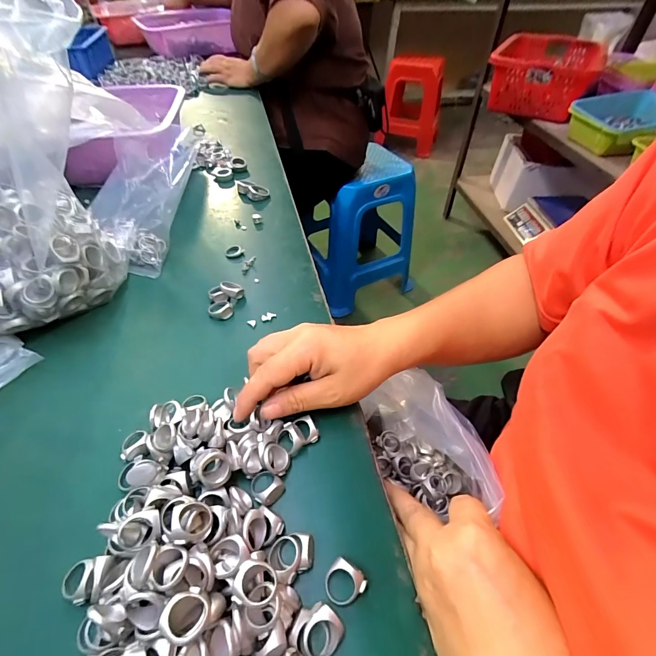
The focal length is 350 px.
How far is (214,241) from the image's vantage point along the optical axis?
0.453 meters

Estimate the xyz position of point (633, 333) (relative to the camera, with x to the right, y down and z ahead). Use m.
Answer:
(0.156, 0.003, 0.180)

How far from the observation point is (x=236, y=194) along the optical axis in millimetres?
526

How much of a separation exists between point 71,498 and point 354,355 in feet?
0.725

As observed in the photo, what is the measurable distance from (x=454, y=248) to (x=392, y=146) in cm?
70.2

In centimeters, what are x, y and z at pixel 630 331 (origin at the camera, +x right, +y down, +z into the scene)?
(15.6, 0.2, 18.2)

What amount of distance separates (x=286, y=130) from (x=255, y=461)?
853 mm

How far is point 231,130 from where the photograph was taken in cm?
69.1

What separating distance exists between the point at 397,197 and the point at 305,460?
1024mm

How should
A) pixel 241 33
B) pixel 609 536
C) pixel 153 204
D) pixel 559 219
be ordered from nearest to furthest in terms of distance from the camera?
pixel 609 536
pixel 153 204
pixel 241 33
pixel 559 219

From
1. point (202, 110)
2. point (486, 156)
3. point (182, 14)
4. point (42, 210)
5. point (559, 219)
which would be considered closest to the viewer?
point (42, 210)

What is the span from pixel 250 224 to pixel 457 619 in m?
0.442

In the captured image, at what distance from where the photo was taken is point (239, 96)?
32.37 inches

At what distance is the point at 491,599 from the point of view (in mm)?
174

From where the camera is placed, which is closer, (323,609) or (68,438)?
(323,609)

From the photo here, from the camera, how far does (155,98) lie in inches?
25.26

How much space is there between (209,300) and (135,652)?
27.8 cm

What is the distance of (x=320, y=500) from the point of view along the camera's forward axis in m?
0.247

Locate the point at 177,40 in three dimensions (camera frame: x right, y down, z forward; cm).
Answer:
(-42.3, -80.7, 99.0)

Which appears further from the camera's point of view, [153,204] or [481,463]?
[153,204]

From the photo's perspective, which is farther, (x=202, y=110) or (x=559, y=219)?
(x=559, y=219)

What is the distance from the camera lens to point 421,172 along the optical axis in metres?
1.844

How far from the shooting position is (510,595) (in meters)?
0.173
